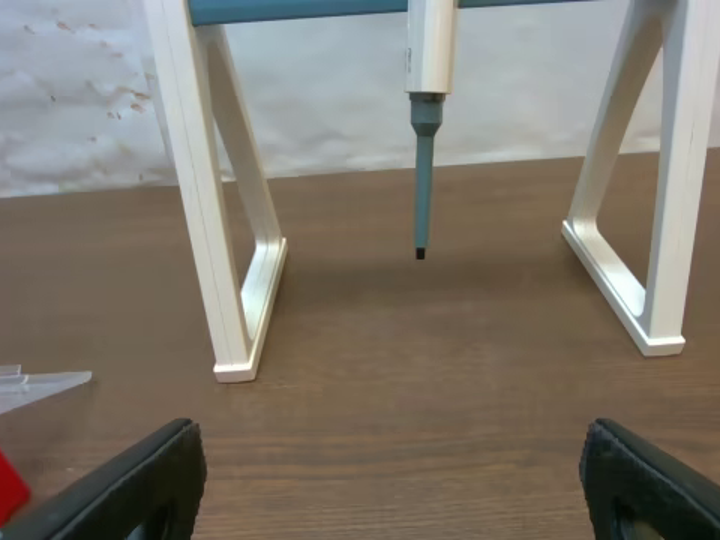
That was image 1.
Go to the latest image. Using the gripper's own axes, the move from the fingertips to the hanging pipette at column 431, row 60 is 1.5 cm to the right, 5.3 cm up and 17.8 cm forward.
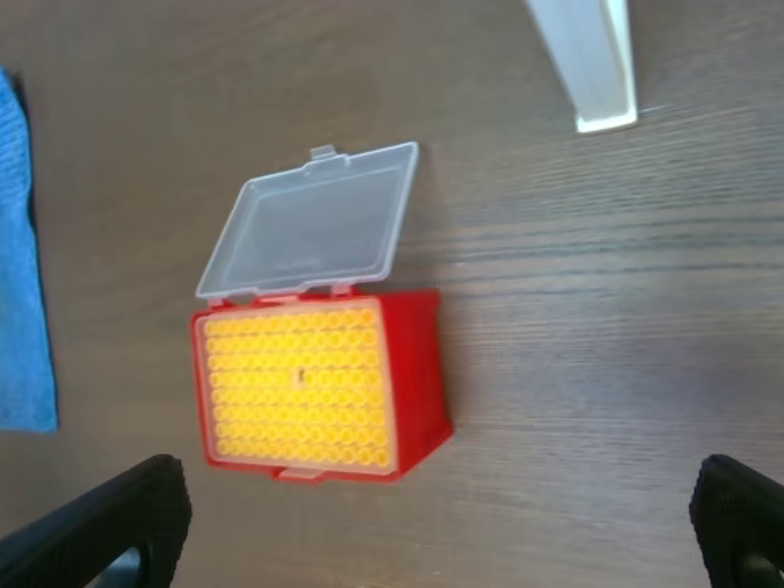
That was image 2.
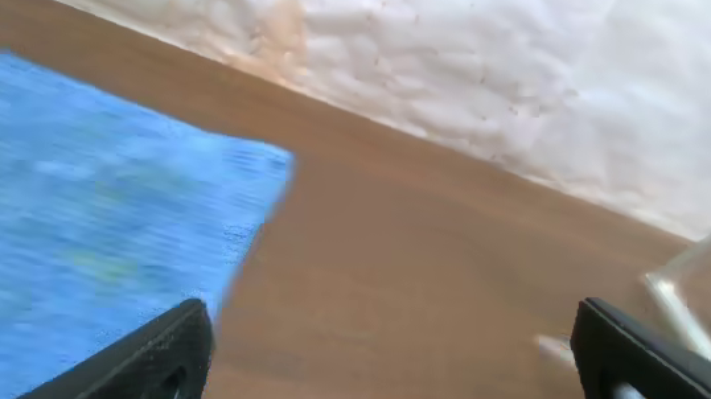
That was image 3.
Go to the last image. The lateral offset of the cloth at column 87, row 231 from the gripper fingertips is 20.8 cm to the left.
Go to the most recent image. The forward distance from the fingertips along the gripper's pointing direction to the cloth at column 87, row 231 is 15.2 cm.
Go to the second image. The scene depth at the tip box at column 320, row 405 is 25.6 cm.
